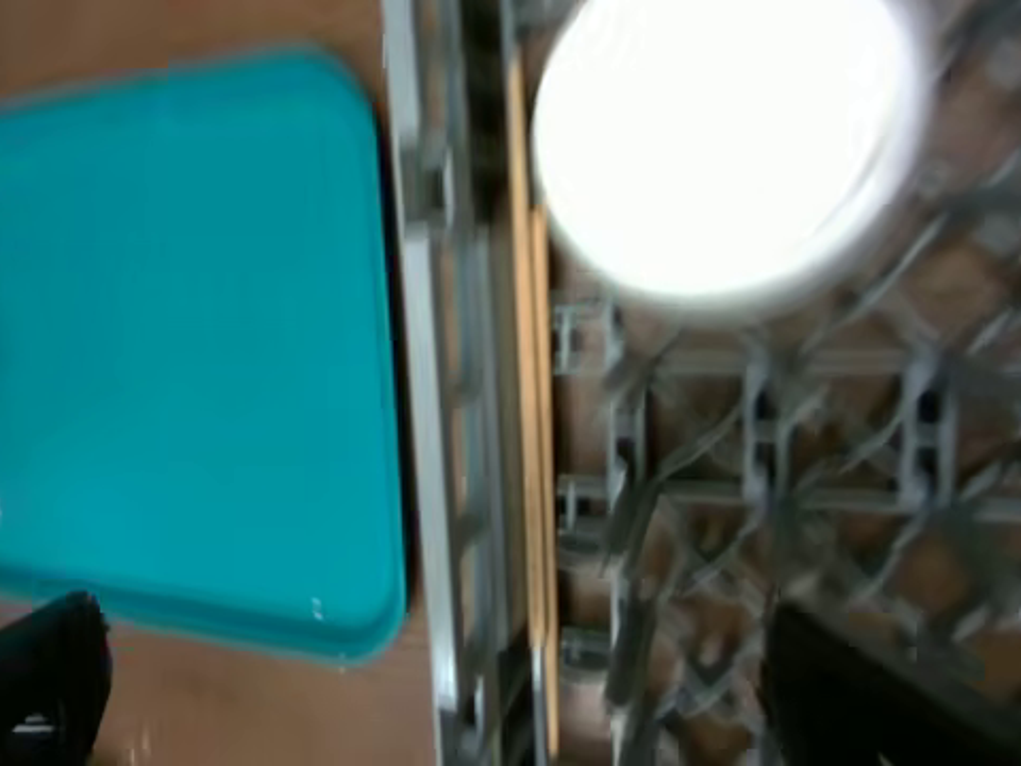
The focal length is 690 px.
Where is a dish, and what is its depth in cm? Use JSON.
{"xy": [728, 139], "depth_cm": 18.1}
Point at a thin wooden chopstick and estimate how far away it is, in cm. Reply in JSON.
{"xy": [528, 384], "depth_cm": 28.0}
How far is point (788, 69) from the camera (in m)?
0.17
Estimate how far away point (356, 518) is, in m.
0.36
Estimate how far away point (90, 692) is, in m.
0.09
